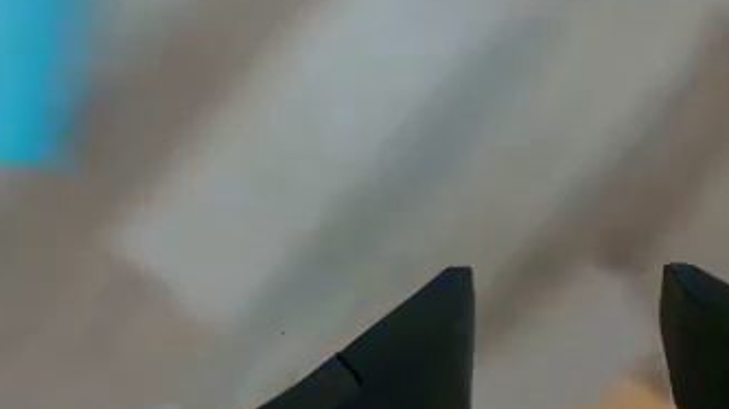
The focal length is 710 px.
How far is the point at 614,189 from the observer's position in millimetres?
221

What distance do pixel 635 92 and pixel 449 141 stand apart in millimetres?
63

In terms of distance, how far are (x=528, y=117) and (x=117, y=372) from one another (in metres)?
0.154

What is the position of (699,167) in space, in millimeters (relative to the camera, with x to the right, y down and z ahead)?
(109, -12, 217)

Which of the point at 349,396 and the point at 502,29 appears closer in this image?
the point at 349,396

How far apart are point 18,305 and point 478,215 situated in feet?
0.482

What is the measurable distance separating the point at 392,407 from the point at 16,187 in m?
0.211

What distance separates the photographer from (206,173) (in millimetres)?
237

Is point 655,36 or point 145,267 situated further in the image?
point 145,267

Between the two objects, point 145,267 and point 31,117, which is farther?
point 145,267

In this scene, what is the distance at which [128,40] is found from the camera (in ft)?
0.774

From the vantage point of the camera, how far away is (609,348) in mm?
226

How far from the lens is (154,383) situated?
244 mm

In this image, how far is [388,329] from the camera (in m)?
0.085

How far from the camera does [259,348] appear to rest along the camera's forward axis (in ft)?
0.786

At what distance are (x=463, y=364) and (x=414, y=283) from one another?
0.142 metres

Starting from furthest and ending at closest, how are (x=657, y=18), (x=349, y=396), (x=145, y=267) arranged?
(x=145, y=267) > (x=657, y=18) > (x=349, y=396)

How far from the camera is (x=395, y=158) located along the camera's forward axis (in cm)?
22.9

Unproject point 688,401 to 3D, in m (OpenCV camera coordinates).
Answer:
(0.043, 0.026, 0.089)

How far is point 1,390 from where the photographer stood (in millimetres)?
250

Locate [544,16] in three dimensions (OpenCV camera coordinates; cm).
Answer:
(5.7, -6.0, 22.0)

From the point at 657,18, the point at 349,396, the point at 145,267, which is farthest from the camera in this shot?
the point at 145,267

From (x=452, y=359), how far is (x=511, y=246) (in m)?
0.149
